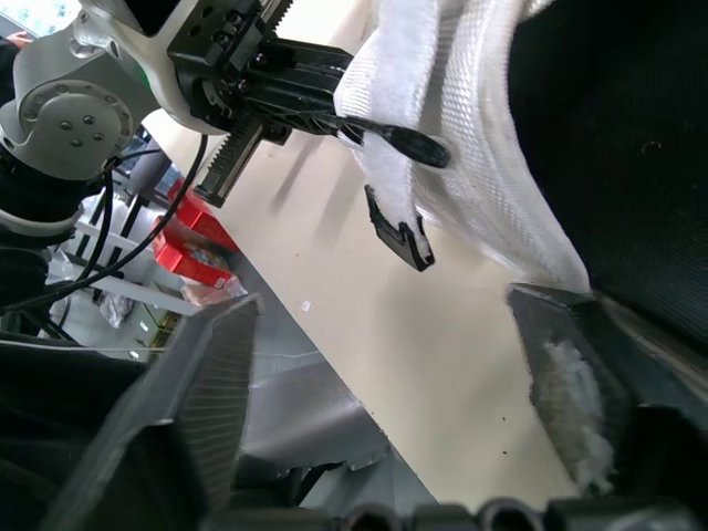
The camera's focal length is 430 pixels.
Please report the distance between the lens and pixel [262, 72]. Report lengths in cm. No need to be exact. 16 cm
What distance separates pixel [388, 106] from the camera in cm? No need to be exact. 9 cm
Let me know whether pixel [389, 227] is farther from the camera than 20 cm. No
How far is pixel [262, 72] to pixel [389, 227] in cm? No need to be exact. 9 cm
